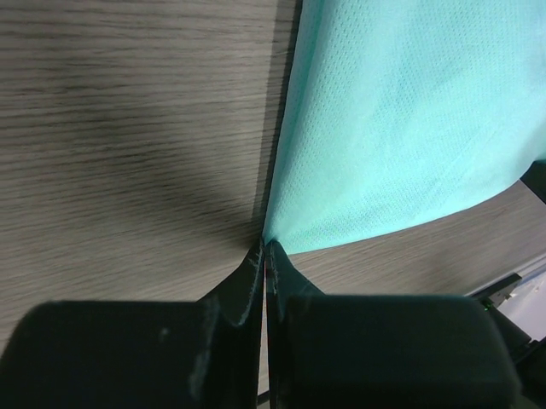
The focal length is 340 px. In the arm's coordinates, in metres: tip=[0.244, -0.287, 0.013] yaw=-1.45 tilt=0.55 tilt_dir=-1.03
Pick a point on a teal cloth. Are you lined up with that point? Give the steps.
Teal cloth: at (414, 119)
Spot straight below the gripper: (262, 242)
Error right in the picture ≈ 0.068 m
Error up in the picture ≈ 0.049 m
Picture right, in the arm's axes = (cos(yaw), sin(yaw)) = (cos(-1.45), sin(-1.45)) = (0.121, -0.993)
Picture up, in the arm's axes = (-sin(yaw), cos(yaw)) = (0.993, 0.121)
Move = error right * picture right + error up * picture up = 0.068 * (0.121, -0.993) + 0.049 * (0.993, 0.121) = (0.057, -0.062) m
Goal = tip + move = (0.244, -0.287) + (0.057, -0.062) = (0.301, -0.349) m
Distance to move = sqrt(0.057^2 + (-0.062)^2) = 0.084 m
Lined up (within 0.02 m)? 0.084 >= 0.02, so no
